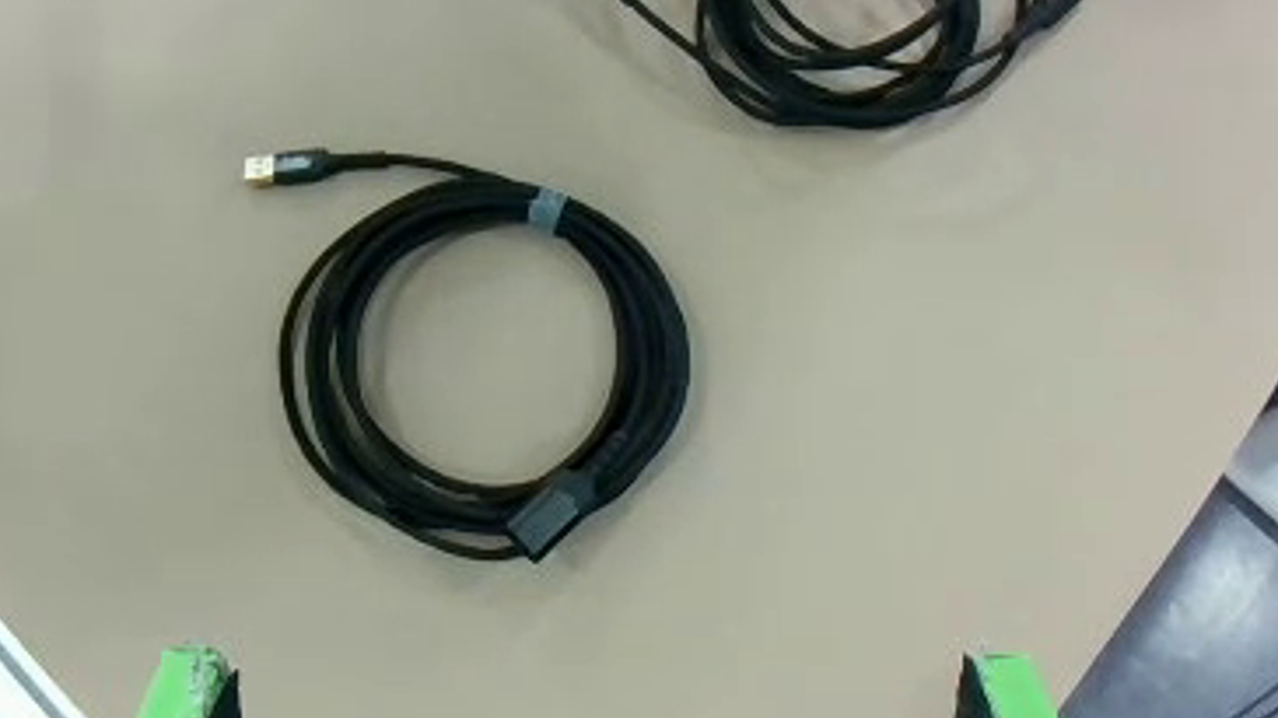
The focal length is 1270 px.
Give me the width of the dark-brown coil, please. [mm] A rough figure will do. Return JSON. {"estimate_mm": 155}
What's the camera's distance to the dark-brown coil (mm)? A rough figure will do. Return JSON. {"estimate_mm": 463}
